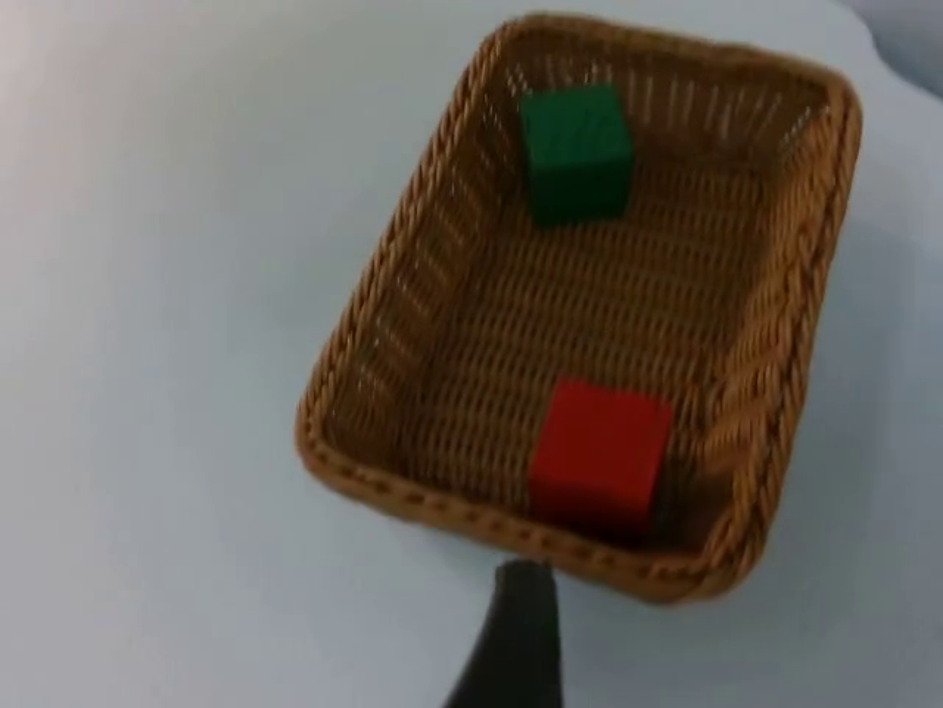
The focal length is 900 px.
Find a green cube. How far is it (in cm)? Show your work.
Position in the image: (578, 139)
Endpoints: (571, 89), (585, 219)
Span in the image = √((585 − 571)² + (219 − 89)²) = 131 px
Real span ≈ 6.5 cm
Distance = focal length × real span ÷ span in the image = 900 × 6.5 ÷ 131 = 44.7 cm
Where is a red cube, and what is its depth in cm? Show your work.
Position in the image: (604, 438)
Endpoints: (538, 446), (656, 474)
Span in the image = √((656 − 538)² + (474 − 446)²) = 121 px
Real span ≈ 4.7 cm
Distance = focal length × real span ÷ span in the image = 900 × 4.7 ÷ 121 = 35.0 cm
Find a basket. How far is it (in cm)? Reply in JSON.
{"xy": [682, 301], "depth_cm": 44.8}
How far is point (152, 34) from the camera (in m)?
0.587
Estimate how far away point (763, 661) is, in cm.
37.3
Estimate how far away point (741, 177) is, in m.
0.480
